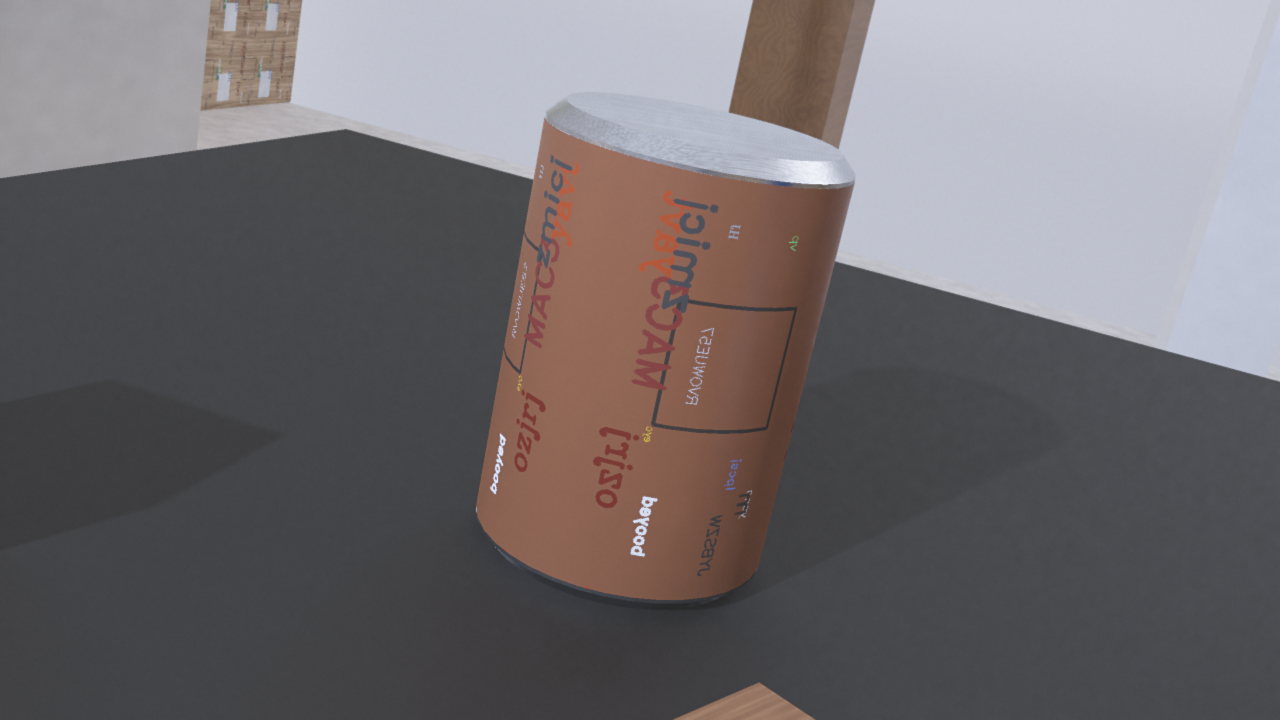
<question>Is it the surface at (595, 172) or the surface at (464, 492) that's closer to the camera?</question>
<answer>the surface at (595, 172)</answer>
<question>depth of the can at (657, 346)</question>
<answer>~290 mm</answer>
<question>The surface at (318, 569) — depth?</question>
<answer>~303 mm</answer>
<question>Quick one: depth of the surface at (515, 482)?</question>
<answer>~314 mm</answer>
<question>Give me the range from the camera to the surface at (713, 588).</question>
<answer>~317 mm</answer>
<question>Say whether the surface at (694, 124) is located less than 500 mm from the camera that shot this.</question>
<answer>yes</answer>
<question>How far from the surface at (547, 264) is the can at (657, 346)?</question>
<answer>~32 mm</answer>
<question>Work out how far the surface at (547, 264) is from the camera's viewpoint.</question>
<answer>~299 mm</answer>
